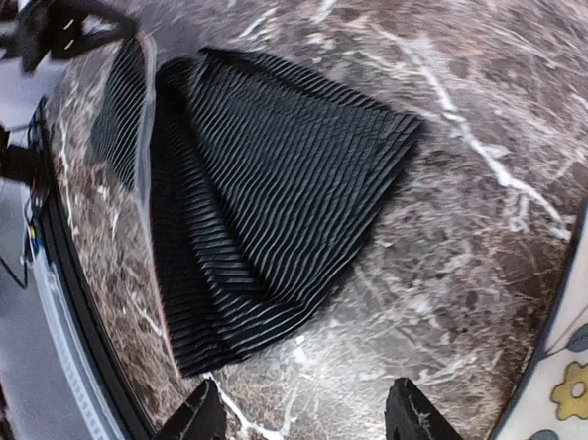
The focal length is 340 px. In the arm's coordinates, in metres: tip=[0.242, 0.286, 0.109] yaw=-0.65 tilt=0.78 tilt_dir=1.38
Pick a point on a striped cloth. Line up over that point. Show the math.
Striped cloth: pixel (276, 163)
Spot straight below the gripper: (374, 366)
Offset right in the image ≈ -0.058 m
Offset up in the image ≈ 0.129 m
Image right, in the arm's axes = (cos(yaw), sin(yaw)) = (cos(-0.65), sin(-0.65)) = (0.796, -0.605)
Image up, in the arm's axes = (-sin(yaw), cos(yaw)) = (0.605, 0.796)
Move = offset right × image right + offset up × image up = -0.058 × (0.796, -0.605) + 0.129 × (0.605, 0.796) = (0.032, 0.138) m
Goal = tip + move = (0.242, 0.286) + (0.032, 0.138) = (0.274, 0.424) m
Distance to move = √(0.032² + 0.138²) = 0.142 m
Lined up before the move (within 0.02 m)? 0.142 ≥ 0.02, so no
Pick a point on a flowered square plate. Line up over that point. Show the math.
Flowered square plate: pixel (564, 421)
Spot straight below the gripper: (374, 366)
Offset right in the image ≈ 0.106 m
Offset up in the image ≈ -0.036 m
Image right, in the arm's axes = (cos(yaw), sin(yaw)) = (cos(-0.65), sin(-0.65)) = (0.796, -0.605)
Image up, in the arm's axes = (-sin(yaw), cos(yaw)) = (0.605, 0.796)
Move = offset right × image right + offset up × image up = 0.106 × (0.796, -0.605) + (-0.036) × (0.605, 0.796) = (0.063, -0.093) m
Goal = tip + move = (0.242, 0.286) + (0.063, -0.093) = (0.305, 0.193) m
Distance to move = √(0.063² + (-0.093)²) = 0.112 m
Lined up before the move (within 0.02 m)? 0.112 ≥ 0.02, so no
